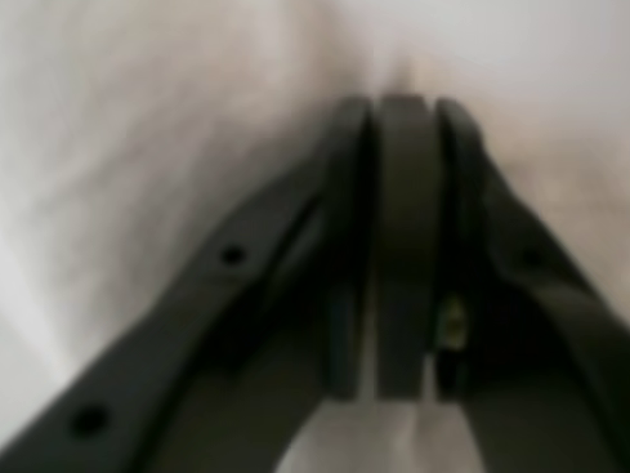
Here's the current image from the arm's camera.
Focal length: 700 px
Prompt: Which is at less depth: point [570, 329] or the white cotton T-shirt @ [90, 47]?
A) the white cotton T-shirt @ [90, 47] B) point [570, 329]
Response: B)

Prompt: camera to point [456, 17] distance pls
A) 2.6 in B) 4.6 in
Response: B)

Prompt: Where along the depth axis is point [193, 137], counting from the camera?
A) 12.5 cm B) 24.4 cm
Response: A)

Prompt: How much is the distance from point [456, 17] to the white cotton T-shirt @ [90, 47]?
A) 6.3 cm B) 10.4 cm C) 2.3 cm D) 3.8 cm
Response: A)

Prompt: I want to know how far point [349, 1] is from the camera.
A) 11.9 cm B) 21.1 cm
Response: A)

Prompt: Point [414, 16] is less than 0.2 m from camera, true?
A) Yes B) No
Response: A)

